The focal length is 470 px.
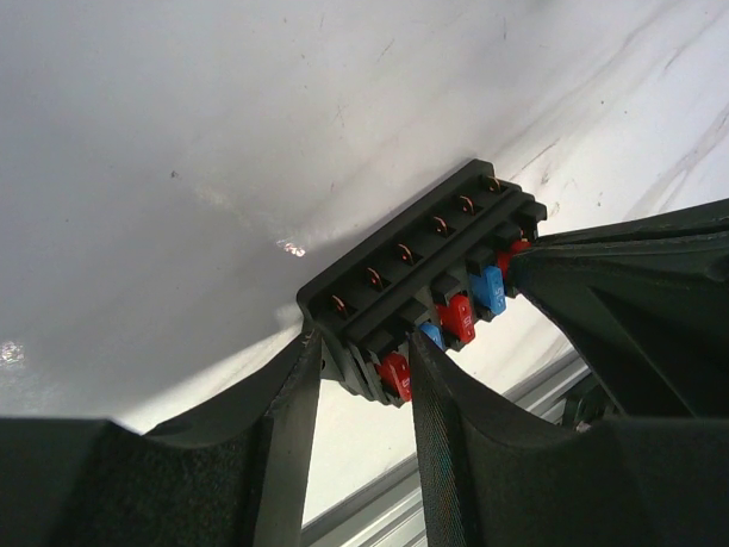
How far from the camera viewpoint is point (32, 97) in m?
0.095

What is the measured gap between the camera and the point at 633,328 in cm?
12.3

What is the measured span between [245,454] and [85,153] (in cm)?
8.0

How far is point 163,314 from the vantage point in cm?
12.9

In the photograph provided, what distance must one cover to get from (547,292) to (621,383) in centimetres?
3.4

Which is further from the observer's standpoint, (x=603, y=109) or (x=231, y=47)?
(x=603, y=109)

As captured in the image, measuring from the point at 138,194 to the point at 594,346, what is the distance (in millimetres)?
137

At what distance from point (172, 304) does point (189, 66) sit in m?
0.062

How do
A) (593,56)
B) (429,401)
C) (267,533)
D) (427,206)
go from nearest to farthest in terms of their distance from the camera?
(267,533), (429,401), (427,206), (593,56)

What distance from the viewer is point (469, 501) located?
0.062 m

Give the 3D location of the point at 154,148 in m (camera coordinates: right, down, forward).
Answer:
(-0.051, -0.030, 0.113)

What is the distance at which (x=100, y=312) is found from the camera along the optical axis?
118mm

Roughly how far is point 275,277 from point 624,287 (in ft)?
0.327

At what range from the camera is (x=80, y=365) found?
0.392 feet

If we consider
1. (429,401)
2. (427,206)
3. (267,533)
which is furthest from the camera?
(427,206)

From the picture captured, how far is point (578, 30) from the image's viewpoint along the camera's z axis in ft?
0.652

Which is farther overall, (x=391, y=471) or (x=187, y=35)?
(x=391, y=471)

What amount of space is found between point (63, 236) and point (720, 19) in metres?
0.364

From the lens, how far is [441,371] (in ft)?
0.345

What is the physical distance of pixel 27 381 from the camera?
0.113 metres

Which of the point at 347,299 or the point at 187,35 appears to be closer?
the point at 187,35

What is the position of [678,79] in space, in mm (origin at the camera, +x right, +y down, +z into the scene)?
(186, -115, 275)

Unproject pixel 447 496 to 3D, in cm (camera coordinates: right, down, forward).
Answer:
(1.4, 3.8, 7.9)
